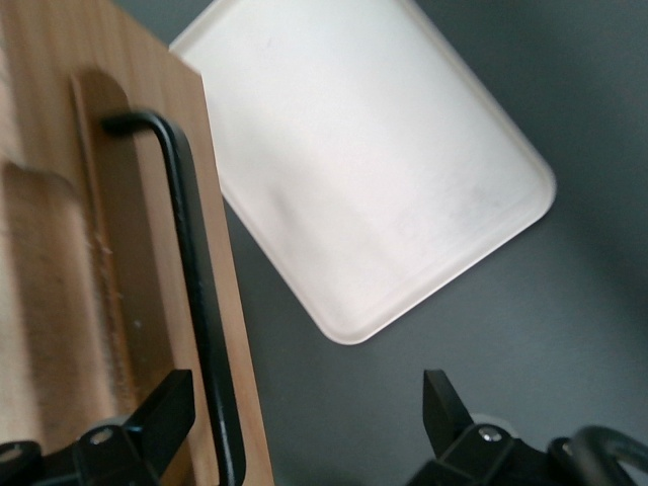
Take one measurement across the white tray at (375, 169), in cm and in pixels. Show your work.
Physical span ~ 28.2 cm
Edge pixels: (236, 212), (454, 53)
Span in the image = sqrt((454 - 236)**2 + (212 - 53)**2) = 270 px
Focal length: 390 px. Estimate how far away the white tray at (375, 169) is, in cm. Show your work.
Distance = focal length * physical span / span in the image = 390 * 28.2 / 270 = 40.7 cm
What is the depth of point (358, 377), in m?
0.424
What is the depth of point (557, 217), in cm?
37.6
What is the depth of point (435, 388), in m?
0.123
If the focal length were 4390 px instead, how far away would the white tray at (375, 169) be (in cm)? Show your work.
Distance = focal length * physical span / span in the image = 4390 * 28.2 / 270 = 458.5 cm
